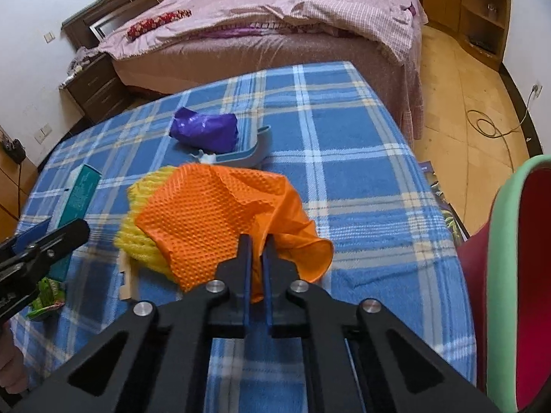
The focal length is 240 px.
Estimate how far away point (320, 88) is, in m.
0.237
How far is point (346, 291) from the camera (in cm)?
11.5
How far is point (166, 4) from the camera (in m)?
1.518
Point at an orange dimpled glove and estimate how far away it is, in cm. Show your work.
Pixel: (215, 214)
Opposite edges: (174, 276), (295, 190)
Size in pixels = √((295 − 174)² + (276 − 190)²) = 148 px
True size ≈ 8.4 cm
Depth = focal length × true size ÷ size in pixels = 240 × 8.4 ÷ 148 = 13.6 cm
